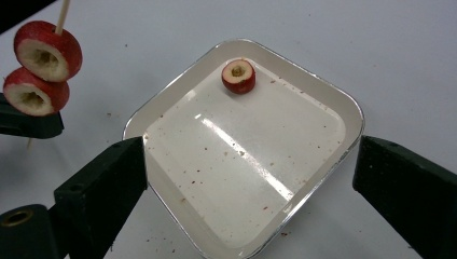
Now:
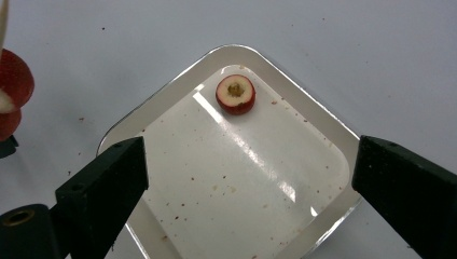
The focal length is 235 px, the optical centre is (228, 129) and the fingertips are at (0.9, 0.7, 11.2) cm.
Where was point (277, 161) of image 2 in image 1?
[279, 126]
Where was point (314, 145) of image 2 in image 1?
[311, 110]
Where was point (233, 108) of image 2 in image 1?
[237, 86]
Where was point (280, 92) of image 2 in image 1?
[278, 72]
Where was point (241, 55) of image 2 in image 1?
[242, 48]
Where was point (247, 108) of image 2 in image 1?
[249, 86]
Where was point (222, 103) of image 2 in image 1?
[227, 81]
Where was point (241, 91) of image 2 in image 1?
[243, 72]
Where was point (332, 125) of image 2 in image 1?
[326, 92]
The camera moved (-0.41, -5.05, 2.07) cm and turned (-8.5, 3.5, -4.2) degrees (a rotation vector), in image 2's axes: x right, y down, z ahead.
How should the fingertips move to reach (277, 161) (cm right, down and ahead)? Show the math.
Same point in image 1: (279, 126)
Lens distortion: small
With the camera's turn undone = (279, 126) rotated by (8.5, -3.5, 4.2) degrees = (266, 94)
Shift in y = 94 - 161 = -67 px
Pixels from centre = 94 - 129 = -35 px
Depth = (focal length * move down - pixels from centre * move ahead) / shift = (235 * (-5.05) - (-35) * 2.07) / (-67) = (-1186.75 - (-72.45)) / (-67) = -1114.3 / (-67) = 16.6 cm
Right of the camera = (x - centre x) * depth / focal length = (277 - 228) * 16.6 / 235 = 3.5 cm
Down from the camera = (y - centre y) * depth / focal length = (161 - 129) * 16.6 / 235 = 2.3 cm
From the fingertips = (right, down, depth) - fingertips = (3.5, 2.3, 16.6) - (0.9, 0.7, 11.2) = (2.6, 1.6, 5.4) cm
If I closed now, would that point be between the fingertips? no
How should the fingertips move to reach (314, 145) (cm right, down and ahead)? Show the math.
Same point in image 1: (311, 110)
Lens distortion: small
With the camera's turn undone = (311, 110) rotated by (8.5, -3.5, 4.2) degrees = (299, 81)
Shift in y = 81 - 145 = -64 px
Pixels from centre = 81 - 129 = -48 px
Depth = (focal length * move down - pixels from centre * move ahead) / shift = (235 * (-5.05) - (-48) * 2.07) / (-64) = (-1186.75 - (-99.36)) / (-64) = -1087.39 / (-64) = 17.0 cm
Right of the camera = (x - centre x) * depth / focal length = (314 - 228) * 17.0 / 235 = 6.2 cm
Down from the camera = (y - centre y) * depth / focal length = (145 - 129) * 17.0 / 235 = 1.2 cm
From the fingertips = (right, down, depth) - fingertips = (6.2, 1.2, 17.0) - (0.9, 0.7, 11.2) = (5.3, 0.5, 5.8) cm
If I closed now, would that point be between the fingertips? no
